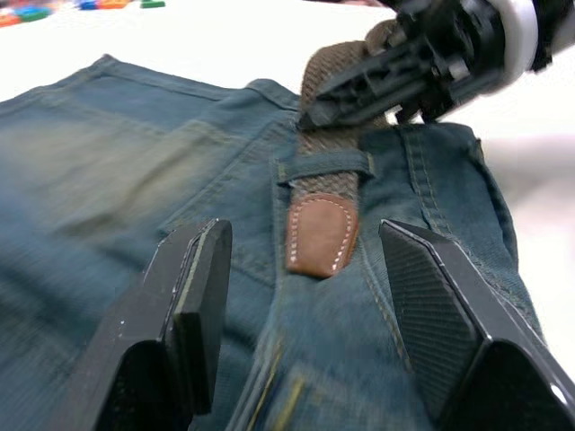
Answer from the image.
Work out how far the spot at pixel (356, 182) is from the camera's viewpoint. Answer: From the lens, the spot at pixel (356, 182) is about 17.6 centimetres away.
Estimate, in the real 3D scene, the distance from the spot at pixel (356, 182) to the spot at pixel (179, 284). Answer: The spot at pixel (356, 182) and the spot at pixel (179, 284) sit about 12.9 centimetres from each other.
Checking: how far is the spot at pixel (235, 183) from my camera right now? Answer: The camera sees the spot at pixel (235, 183) at a depth of 20.4 centimetres.
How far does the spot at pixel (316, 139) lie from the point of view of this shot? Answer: Looking through the camera, the spot at pixel (316, 139) is about 19.4 centimetres away.
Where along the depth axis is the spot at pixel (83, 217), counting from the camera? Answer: Measured from the camera, the spot at pixel (83, 217) is 17.7 centimetres away.
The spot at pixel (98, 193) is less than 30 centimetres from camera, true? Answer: yep
